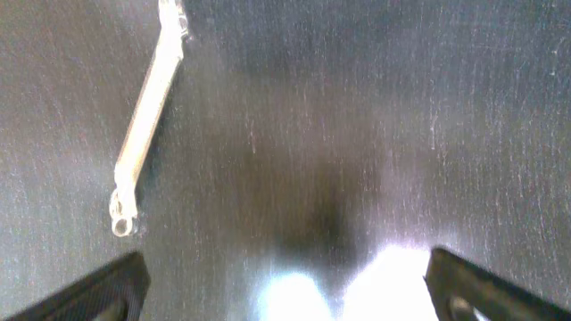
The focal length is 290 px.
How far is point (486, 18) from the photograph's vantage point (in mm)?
216

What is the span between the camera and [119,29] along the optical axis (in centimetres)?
26.8

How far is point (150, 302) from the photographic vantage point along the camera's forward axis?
21.8cm

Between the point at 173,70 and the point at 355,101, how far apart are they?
0.515 ft

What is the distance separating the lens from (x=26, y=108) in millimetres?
268

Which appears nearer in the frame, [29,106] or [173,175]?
[173,175]

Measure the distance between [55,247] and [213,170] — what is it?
0.15 m

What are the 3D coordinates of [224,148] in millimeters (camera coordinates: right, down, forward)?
(-44, -10, 231)

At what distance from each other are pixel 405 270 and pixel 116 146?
0.25 m

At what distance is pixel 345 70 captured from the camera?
227 mm

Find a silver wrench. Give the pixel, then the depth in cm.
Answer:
(147, 107), 24.6 cm

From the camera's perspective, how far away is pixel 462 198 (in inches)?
7.78

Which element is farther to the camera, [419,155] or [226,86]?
[226,86]

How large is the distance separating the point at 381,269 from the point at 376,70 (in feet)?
0.48

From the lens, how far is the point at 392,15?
229 mm

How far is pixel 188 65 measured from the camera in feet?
0.82

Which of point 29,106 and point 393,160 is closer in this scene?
point 393,160

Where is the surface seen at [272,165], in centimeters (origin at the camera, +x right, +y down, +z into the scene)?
(-0.5, 0.3, 22.2)
